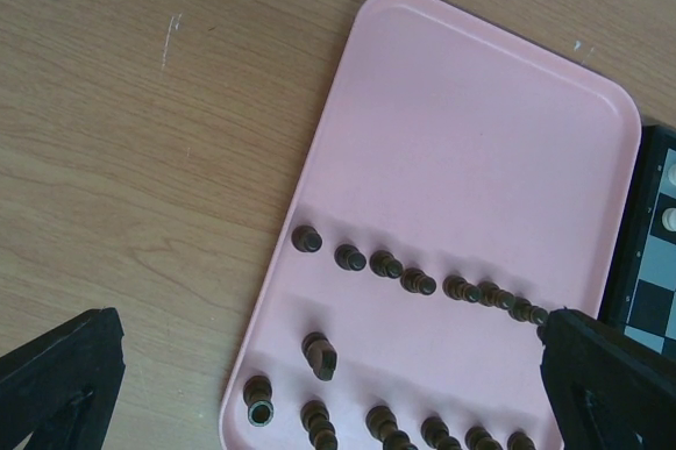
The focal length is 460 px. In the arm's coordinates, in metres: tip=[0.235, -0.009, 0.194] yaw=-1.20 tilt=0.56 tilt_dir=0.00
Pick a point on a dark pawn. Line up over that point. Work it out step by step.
Dark pawn: at (348, 257)
Going straight down, the gripper lands at: (264, 255)
Error right in the picture ≈ 0.048 m
Error up in the picture ≈ -0.001 m
Picture right, in the arm's axes = (cos(yaw), sin(yaw)) = (cos(-1.20), sin(-1.20)) = (0.362, -0.932)
Picture up, in the arm's axes = (-sin(yaw), cos(yaw)) = (0.932, 0.362)
Move = error right × picture right + error up × picture up = 0.048 × (0.362, -0.932) + (-0.001) × (0.932, 0.362) = (0.016, -0.045) m
Target = tip + move = (0.235, -0.009) + (0.016, -0.045) = (0.251, -0.054) m
Length of the move = √(0.016² + (-0.045)²) = 0.048 m
Lined up already (within 0.02 m)? 0.048 ≥ 0.02, so no
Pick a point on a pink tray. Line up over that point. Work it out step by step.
Pink tray: at (475, 154)
Going straight down, the gripper lands at: (264, 255)
Error right in the picture ≈ 0.139 m
Error up in the picture ≈ 0.064 m
Picture right, in the arm's axes = (cos(yaw), sin(yaw)) = (cos(-1.20), sin(-1.20)) = (0.362, -0.932)
Picture up, in the arm's axes = (-sin(yaw), cos(yaw)) = (0.932, 0.362)
Move = error right × picture right + error up × picture up = 0.139 × (0.362, -0.932) + 0.064 × (0.932, 0.362) = (0.110, -0.106) m
Target = tip + move = (0.235, -0.009) + (0.110, -0.106) = (0.345, -0.115) m
Length of the move = √(0.110² + (-0.106)²) = 0.153 m
Lined up already (within 0.02 m)? 0.153 ≥ 0.02, so no
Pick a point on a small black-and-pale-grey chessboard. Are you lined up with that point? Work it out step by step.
Small black-and-pale-grey chessboard: at (655, 290)
Going straight down, the gripper lands at: (264, 255)
Error right in the picture ≈ 0.269 m
Error up in the picture ≈ -0.028 m
Picture right, in the arm's axes = (cos(yaw), sin(yaw)) = (cos(-1.20), sin(-1.20)) = (0.362, -0.932)
Picture up, in the arm's axes = (-sin(yaw), cos(yaw)) = (0.932, 0.362)
Move = error right × picture right + error up × picture up = 0.269 × (0.362, -0.932) + (-0.028) × (0.932, 0.362) = (0.071, -0.261) m
Target = tip + move = (0.235, -0.009) + (0.071, -0.261) = (0.306, -0.270) m
Length of the move = √(0.071² + (-0.261)²) = 0.270 m
Lined up (within 0.02 m)? 0.270 ≥ 0.02, so no
